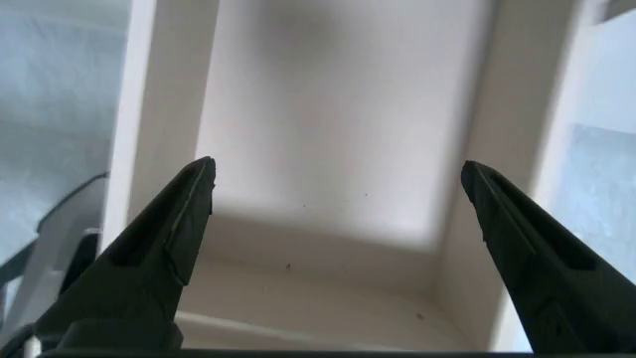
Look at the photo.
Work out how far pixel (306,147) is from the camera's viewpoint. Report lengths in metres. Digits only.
0.391
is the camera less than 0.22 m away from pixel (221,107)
no
